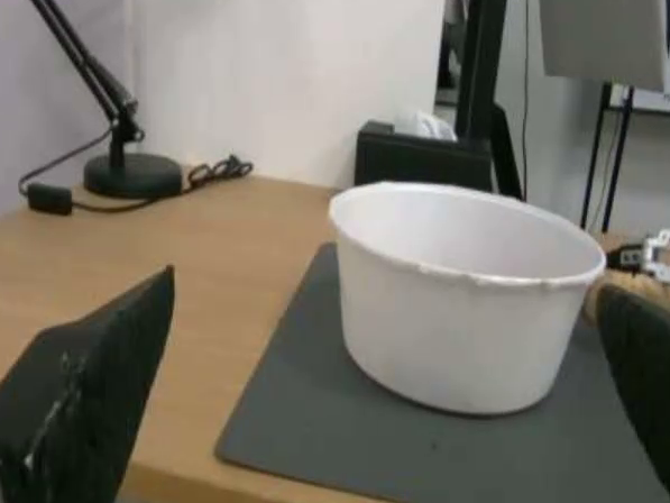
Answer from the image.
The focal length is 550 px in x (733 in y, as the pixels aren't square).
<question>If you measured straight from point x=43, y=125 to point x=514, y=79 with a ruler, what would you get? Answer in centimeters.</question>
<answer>Roughly 254.4 centimeters.</answer>
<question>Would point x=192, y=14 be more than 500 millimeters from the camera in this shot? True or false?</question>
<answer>true</answer>
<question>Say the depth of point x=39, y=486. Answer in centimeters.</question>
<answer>It's about 7.4 centimeters away.</answer>
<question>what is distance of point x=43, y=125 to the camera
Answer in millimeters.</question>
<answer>I'd estimate 1014 millimeters.</answer>
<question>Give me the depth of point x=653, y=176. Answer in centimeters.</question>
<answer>Approximately 298.0 centimeters.</answer>
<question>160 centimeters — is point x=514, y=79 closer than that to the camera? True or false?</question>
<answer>false</answer>
